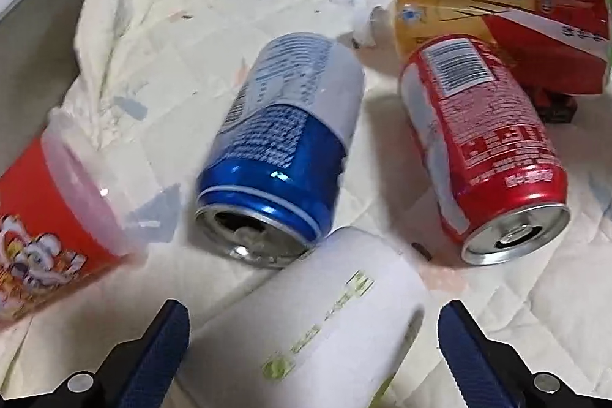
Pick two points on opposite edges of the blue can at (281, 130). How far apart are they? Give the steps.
Physical size ≈ 12.4 cm
Edges: (250, 265), (305, 32)
Apparent size = √((305 − 250)² + (265 − 32)²) = 239 px
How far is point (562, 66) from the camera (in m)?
0.17
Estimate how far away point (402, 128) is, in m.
0.23
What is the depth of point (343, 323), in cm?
11.3
